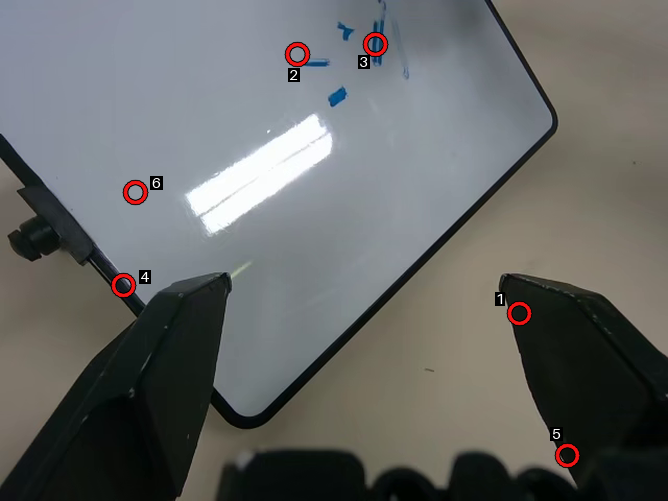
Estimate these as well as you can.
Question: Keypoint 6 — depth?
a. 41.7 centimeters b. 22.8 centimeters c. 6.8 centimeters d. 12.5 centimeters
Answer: d

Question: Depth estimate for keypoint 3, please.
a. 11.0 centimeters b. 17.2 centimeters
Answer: b

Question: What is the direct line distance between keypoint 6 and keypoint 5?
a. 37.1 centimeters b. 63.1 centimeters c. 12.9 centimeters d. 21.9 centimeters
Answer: c

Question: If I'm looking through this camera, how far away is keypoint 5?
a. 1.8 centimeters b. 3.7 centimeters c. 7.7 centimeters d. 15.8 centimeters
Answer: c

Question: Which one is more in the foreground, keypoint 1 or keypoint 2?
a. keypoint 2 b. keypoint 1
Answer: b

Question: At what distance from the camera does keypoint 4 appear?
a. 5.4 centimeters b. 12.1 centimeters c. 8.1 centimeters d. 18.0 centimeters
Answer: b

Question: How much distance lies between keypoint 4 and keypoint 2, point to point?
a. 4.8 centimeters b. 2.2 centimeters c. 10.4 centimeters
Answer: c

